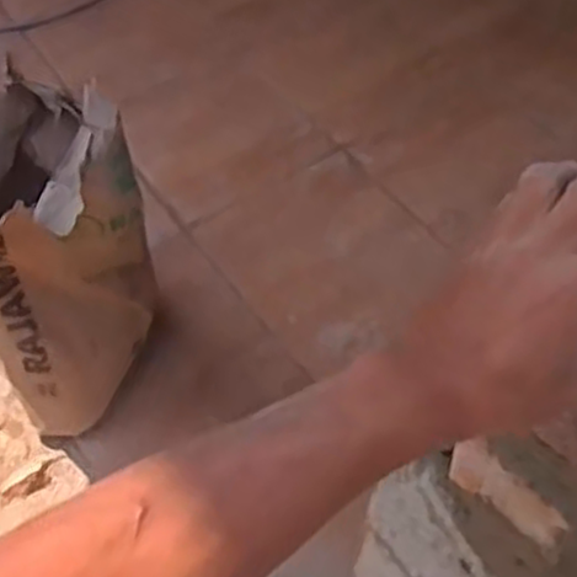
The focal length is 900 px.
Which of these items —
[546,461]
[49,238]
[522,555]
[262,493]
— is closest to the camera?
[262,493]

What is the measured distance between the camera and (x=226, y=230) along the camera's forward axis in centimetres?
175.1

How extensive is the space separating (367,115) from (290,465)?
1598 mm

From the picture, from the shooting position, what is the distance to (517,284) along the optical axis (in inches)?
15.09

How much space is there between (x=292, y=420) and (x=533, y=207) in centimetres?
14.6

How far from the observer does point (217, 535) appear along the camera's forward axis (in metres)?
0.352

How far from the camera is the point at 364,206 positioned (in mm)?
1729

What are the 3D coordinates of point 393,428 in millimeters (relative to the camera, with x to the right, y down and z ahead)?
(43, 58, 384)

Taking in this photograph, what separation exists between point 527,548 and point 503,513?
3.0cm

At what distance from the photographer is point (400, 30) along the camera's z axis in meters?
2.006

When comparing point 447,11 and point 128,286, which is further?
point 447,11

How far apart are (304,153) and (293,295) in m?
0.313

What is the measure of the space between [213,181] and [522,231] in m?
1.370

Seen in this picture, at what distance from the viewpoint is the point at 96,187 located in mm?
1169

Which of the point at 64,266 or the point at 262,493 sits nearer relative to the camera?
the point at 262,493

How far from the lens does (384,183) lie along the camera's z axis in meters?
1.724

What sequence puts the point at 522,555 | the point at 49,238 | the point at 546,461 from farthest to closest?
1. the point at 49,238
2. the point at 522,555
3. the point at 546,461

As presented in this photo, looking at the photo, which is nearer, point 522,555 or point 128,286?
point 522,555

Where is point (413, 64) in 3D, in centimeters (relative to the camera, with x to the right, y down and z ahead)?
(27.4, -48.9, 194.7)

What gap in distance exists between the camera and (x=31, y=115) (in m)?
1.270

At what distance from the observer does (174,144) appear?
1860 millimetres

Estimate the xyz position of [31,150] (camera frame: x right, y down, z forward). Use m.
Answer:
(-0.392, -0.209, 1.330)

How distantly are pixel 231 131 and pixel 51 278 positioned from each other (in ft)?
2.335
